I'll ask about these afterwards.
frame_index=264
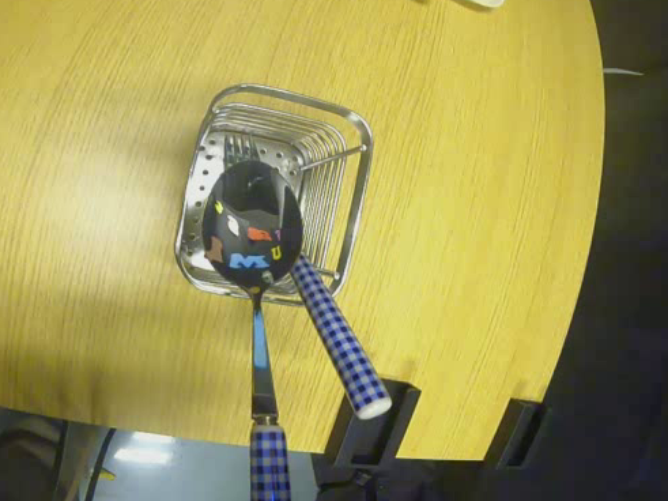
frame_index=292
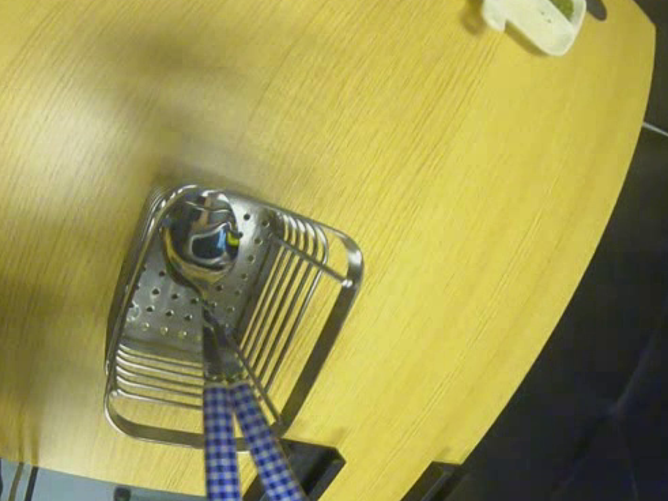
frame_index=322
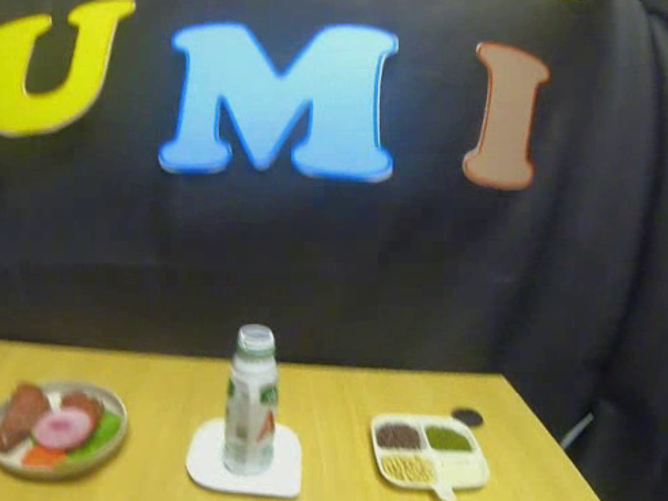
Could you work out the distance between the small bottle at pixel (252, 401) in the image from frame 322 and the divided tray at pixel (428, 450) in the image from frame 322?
10 in
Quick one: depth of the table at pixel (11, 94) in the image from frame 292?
7 in
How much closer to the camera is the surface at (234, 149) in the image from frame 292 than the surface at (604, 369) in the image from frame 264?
8 in
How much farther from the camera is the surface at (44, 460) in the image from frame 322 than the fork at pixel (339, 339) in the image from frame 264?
8 in
